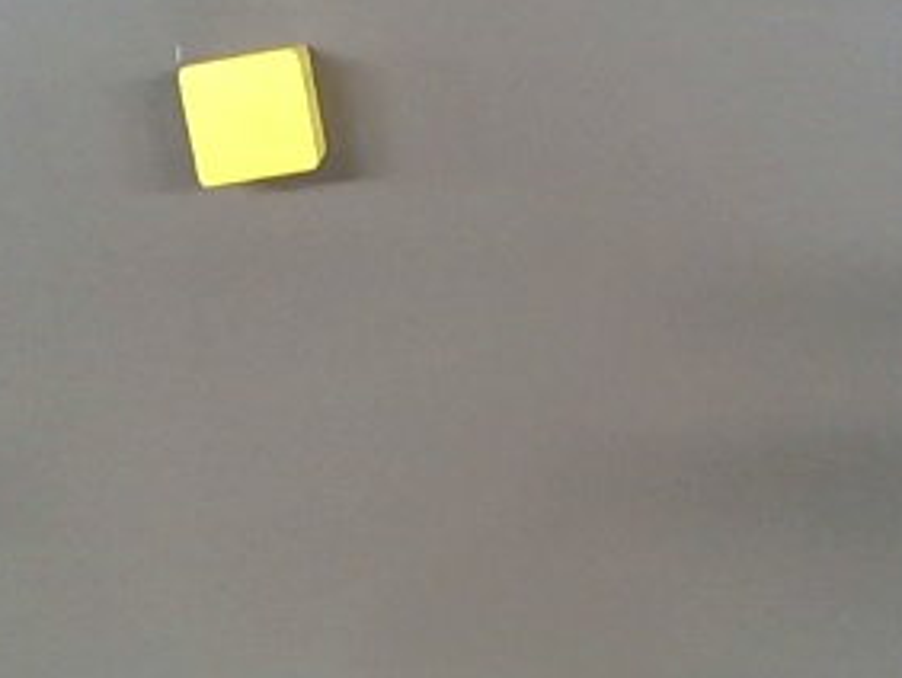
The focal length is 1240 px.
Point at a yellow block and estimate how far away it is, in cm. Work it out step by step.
Position in the image: (251, 107)
Opposite edges: (189, 127), (318, 106)
Size in pixels = √((318 - 189)² + (127 - 106)²) = 131 px
Physical size ≈ 5.2 cm
Distance from the camera = focal length · physical size / size in pixels = 1240 · 5.2 / 131 = 49.2 cm
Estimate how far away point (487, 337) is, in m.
0.56
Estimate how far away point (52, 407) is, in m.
0.57
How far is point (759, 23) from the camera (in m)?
0.53
